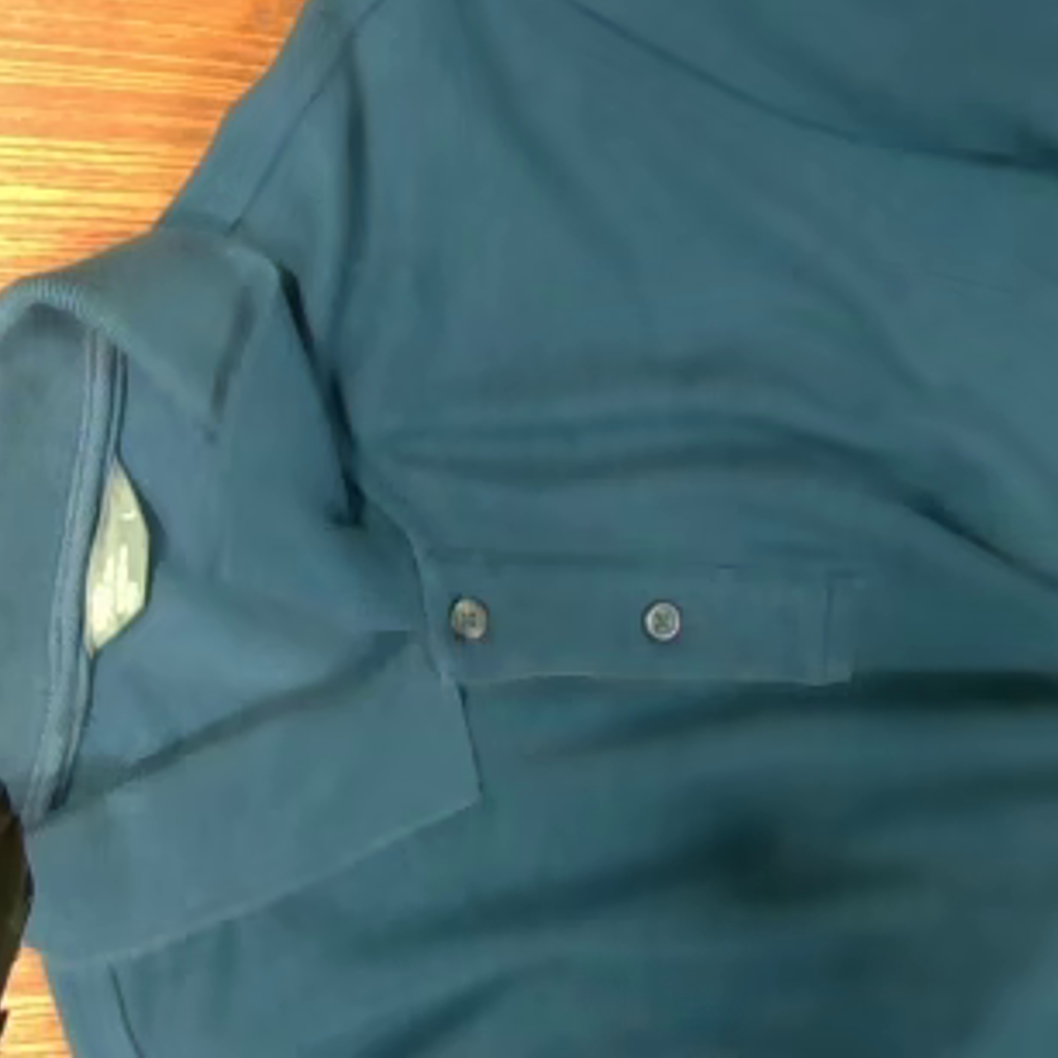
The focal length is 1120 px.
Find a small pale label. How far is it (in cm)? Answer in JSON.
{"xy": [125, 535], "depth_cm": 30.1}
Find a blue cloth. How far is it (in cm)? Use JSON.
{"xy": [697, 294], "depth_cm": 34.8}
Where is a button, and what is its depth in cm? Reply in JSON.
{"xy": [659, 622], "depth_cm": 34.2}
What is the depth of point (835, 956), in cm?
35.4
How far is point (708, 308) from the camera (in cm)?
34.9
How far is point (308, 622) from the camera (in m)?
0.32
